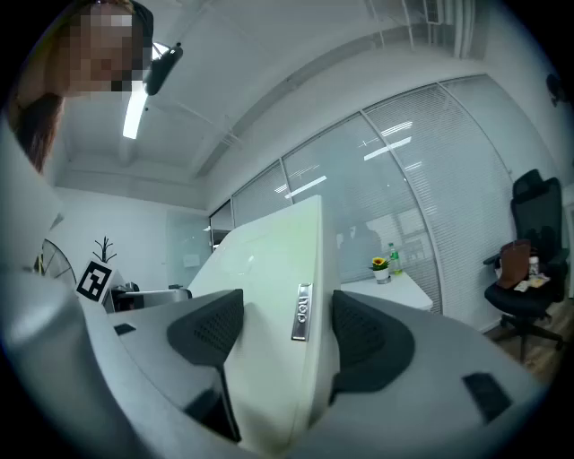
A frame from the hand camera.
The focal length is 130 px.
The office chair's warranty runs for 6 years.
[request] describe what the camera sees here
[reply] A gripper's two jaws hold a pale deli-branded object in an office with glass partitions, a small white table and a black office chair, while a person with a blurred face leans in at the top left.
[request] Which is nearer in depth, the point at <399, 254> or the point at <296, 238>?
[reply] I'd say the point at <296, 238>.
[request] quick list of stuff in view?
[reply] Gripper jaws, pale deli-branded object, office chair, brown bag, white table, potted sunflower, bottle, black-and-white marker, person, glass partitions
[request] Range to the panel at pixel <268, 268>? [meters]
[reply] The panel at pixel <268, 268> sits about 0.117 m away.
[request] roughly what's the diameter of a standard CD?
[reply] About 12 cm
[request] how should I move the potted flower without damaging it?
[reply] Grip it by the pot rather than the flower and keep it upright.
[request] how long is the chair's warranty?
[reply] The office chair's warranty is 6 years.
